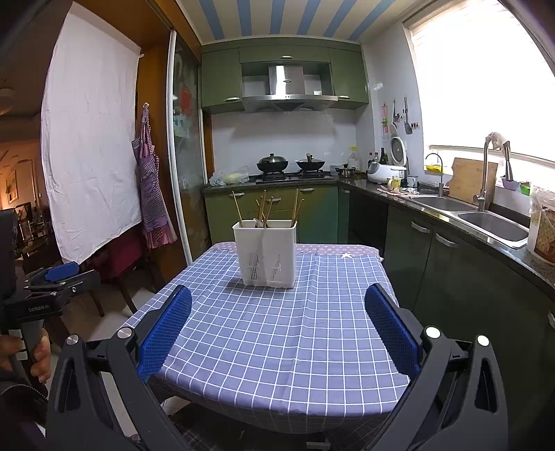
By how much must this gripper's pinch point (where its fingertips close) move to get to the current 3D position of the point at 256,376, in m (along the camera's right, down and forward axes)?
(-0.032, 0.195, 0.148)

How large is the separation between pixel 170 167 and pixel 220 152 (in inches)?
45.41

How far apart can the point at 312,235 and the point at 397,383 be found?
1.92m

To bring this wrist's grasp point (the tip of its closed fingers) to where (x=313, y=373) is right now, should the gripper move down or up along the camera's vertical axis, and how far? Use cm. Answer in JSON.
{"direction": "down", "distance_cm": 19.0}

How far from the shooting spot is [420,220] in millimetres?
820

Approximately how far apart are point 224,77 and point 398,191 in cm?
189.0

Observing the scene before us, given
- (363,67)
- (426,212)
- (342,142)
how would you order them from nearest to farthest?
1. (426,212)
2. (363,67)
3. (342,142)

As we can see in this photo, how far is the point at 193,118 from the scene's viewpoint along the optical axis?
5.591 feet

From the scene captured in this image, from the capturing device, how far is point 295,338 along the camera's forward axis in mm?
356

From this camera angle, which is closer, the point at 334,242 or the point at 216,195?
the point at 216,195

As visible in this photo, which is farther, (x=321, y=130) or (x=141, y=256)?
(x=321, y=130)

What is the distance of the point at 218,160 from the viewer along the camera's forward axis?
2335 millimetres

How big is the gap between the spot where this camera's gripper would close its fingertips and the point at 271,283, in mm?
404

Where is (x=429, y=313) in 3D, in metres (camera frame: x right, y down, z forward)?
(0.708, 0.389, 0.736)

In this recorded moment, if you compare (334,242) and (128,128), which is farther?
(334,242)

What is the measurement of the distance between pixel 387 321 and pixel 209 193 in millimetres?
1999

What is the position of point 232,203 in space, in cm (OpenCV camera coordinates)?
(-40.6, -23.7, 196.8)

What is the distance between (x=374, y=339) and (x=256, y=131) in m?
2.38

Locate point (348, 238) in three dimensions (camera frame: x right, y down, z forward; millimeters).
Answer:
(650, 83, 1831)

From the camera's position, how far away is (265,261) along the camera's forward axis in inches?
19.64

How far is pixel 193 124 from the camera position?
1712 mm

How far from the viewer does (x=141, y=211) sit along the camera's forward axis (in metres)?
1.33

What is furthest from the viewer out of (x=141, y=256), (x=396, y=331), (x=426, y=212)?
(x=141, y=256)

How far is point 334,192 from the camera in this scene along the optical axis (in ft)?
6.49

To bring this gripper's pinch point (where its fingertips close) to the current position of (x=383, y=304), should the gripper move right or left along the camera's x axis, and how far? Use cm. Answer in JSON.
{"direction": "right", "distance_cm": 5.2}

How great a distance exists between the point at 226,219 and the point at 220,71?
1.53m

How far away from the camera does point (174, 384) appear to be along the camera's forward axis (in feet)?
0.84
